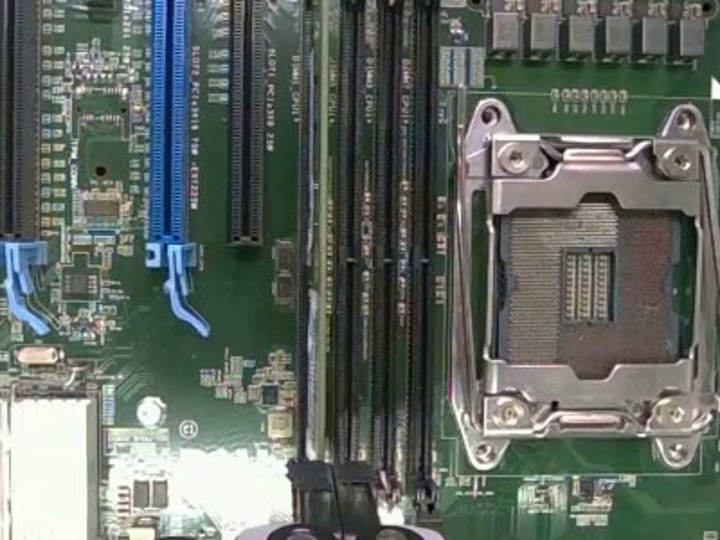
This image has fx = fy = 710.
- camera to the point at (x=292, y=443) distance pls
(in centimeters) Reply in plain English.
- That's 19.8 centimeters.
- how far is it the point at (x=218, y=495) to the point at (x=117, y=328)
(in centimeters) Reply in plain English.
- Around 5.5 centimeters, point to point.
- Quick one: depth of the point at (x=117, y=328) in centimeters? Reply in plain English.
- Maybe 19.1 centimeters.
